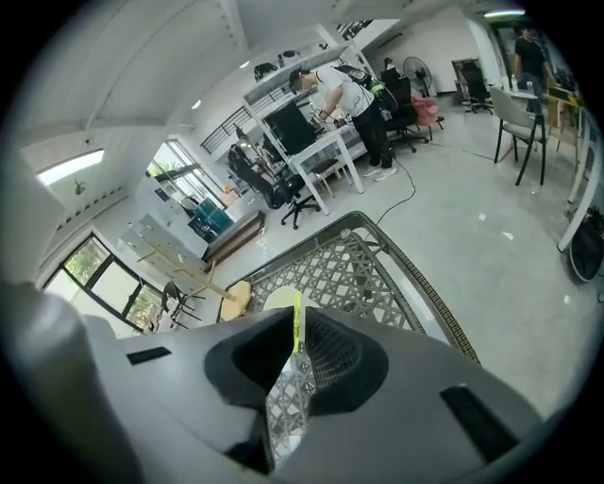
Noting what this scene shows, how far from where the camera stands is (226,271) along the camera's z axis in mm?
2296

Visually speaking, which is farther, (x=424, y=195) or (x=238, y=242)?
(x=238, y=242)

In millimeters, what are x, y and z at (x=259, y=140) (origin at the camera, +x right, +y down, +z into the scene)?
(-2227, -4996, 6221)

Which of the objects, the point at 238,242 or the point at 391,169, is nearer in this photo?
the point at 391,169

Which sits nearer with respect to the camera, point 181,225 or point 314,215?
point 314,215

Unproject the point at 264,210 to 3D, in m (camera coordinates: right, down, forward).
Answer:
(-0.890, -0.671, 3.212)

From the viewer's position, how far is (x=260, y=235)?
7.894ft

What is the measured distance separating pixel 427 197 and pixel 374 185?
67.8 centimetres

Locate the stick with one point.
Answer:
(297, 316)

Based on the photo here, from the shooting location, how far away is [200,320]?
172.0 centimetres

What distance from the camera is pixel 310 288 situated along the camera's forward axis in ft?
1.19

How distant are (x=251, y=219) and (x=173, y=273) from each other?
187.2 cm

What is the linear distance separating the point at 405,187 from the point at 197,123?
905.9 centimetres

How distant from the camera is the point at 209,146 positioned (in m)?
5.89

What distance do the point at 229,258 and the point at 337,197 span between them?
87.68 inches

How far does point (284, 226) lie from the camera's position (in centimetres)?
214.3

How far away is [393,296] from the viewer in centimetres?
23.7

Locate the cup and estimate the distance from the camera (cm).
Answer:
(276,300), 26.7 cm

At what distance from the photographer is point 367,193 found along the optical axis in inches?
61.71
